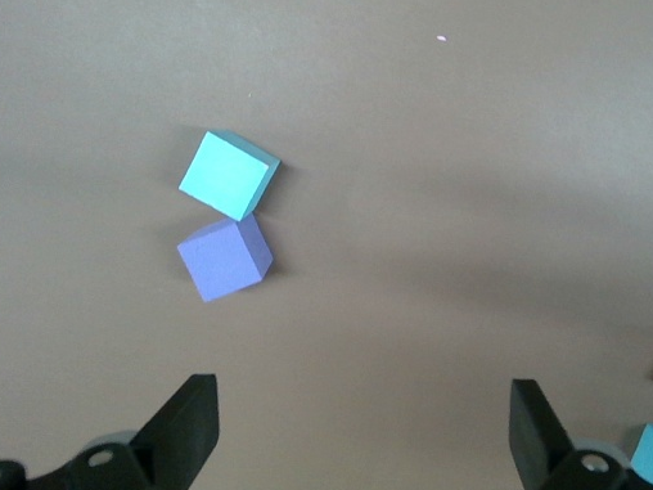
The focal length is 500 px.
How far forward must the end effector still travel before its fingertips draw level with the purple block near 228,256? Reply in plain English.
Along the gripper's pointing direction, the purple block near 228,256 lies ahead of the fingertips by 11.6 inches.
Determine the axial distance between the fingertips and the light blue block near 230,172. Reply in plain English.
The axial distance from the jaws to the light blue block near 230,172 is 11.4 inches.
What is the two-direction offset between the gripper axis and the light blue block near 230,172? Reply in plain English.
Pointing the fingers straight at the light blue block near 230,172 calls for a shift of 5.4 inches left and 3.0 inches up.
From the jaws, how far left or right is the purple block near 228,256? Reply in plain English.
The left/right displacement of the purple block near 228,256 relative to the tool tip is 5.7 inches left.
